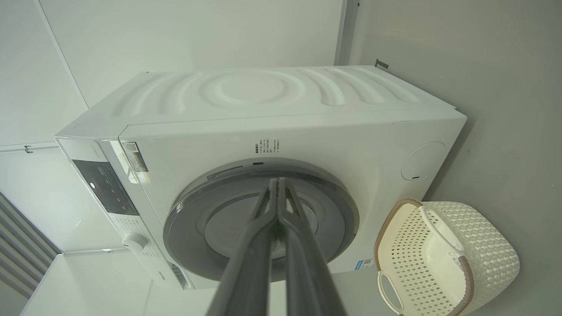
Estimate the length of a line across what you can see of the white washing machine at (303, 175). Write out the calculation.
Real size ≈ 76.1 cm
Edges: (85, 184), (437, 170)
Size in pixels = √((437 − 85)² + (184 − 170)²) = 352 px
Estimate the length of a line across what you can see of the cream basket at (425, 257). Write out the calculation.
Real size ≈ 31.0 cm
Edges: (374, 257), (517, 257)
Size in pixels = 517 − 374 = 143 px
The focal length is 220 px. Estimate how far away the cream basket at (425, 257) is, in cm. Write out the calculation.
Depth = focal length × real size / size in pixels = 220 × 31.0 / 143 = 47.7 cm
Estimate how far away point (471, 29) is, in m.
0.44
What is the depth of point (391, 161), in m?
0.47
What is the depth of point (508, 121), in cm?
38.4
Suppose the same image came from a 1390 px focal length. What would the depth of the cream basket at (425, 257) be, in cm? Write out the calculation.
Depth = focal length × real size / size in pixels = 1390 × 31.0 / 143 = 301.3 cm
